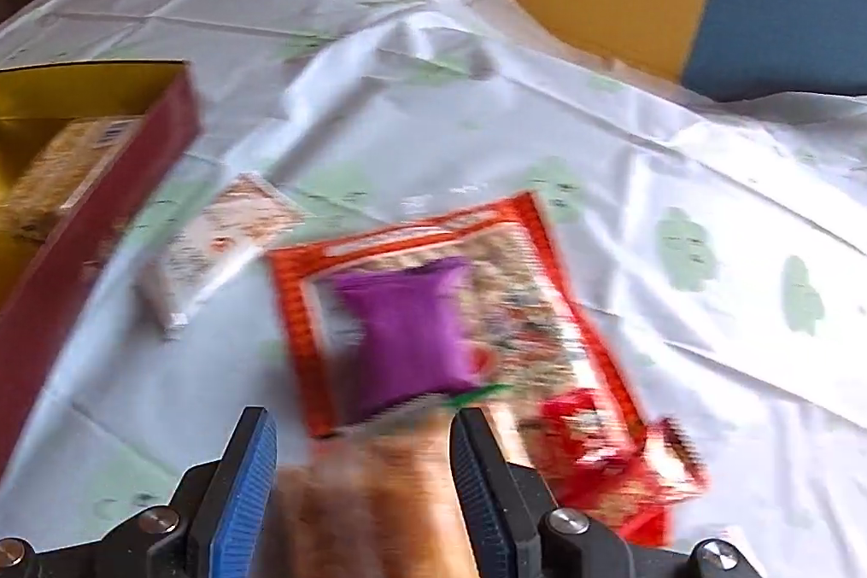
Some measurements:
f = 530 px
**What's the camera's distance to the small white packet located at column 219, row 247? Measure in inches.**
Looks like 10.1in.

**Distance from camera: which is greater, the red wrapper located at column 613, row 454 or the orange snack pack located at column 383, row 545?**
The red wrapper.

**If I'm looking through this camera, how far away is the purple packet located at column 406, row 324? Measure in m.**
I'd estimate 0.204m.

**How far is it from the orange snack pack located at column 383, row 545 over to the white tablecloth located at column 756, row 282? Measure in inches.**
11.1in

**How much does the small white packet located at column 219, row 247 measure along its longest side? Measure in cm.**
Maybe 9.0cm.

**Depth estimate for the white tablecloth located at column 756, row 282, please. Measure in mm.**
Somewhere near 266mm.

